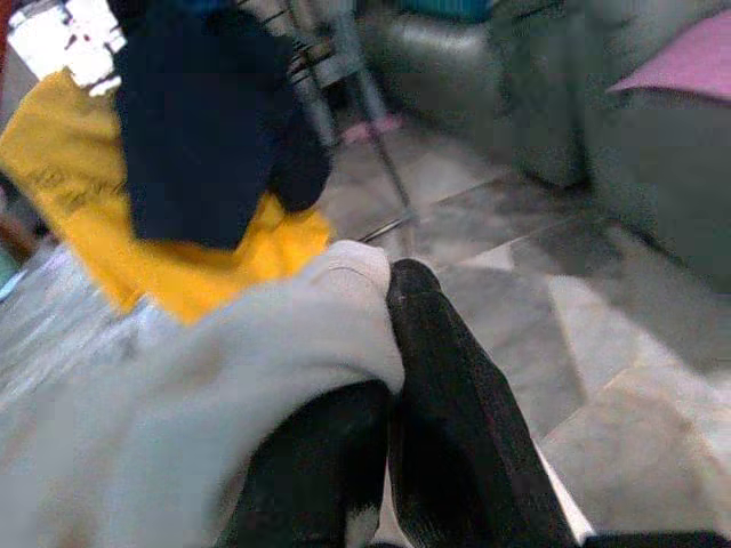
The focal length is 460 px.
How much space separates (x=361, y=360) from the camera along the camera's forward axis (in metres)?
0.061

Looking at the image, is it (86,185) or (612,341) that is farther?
(612,341)

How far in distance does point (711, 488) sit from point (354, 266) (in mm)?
835

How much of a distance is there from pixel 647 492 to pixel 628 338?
282mm

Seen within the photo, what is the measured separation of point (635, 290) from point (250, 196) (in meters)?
0.773

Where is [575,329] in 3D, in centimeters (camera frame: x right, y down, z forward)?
(41.6, 12.1, 91.6)

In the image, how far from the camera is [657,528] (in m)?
0.654

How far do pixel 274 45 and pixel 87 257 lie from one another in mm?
456

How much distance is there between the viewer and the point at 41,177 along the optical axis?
1.950 feet

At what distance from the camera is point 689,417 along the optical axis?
743 mm

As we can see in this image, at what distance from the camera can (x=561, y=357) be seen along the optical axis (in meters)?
0.885

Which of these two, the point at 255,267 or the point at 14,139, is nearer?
the point at 14,139

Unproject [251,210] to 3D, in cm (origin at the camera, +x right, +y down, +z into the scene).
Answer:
(-17.7, -9.0, 71.2)

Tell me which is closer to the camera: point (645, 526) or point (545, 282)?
point (645, 526)

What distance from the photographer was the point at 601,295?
0.950 metres

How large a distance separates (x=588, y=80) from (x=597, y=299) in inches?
17.08

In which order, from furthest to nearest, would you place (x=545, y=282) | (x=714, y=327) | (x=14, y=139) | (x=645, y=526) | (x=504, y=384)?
(x=545, y=282) → (x=714, y=327) → (x=645, y=526) → (x=14, y=139) → (x=504, y=384)

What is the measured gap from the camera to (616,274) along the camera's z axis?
972 millimetres

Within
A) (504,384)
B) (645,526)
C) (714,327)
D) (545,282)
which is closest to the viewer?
(504,384)

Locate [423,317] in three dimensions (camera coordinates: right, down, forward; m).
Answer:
(0.009, 0.008, 0.072)

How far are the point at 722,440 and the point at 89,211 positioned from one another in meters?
0.990

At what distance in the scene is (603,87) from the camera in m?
0.845

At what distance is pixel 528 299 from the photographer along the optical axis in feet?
3.303
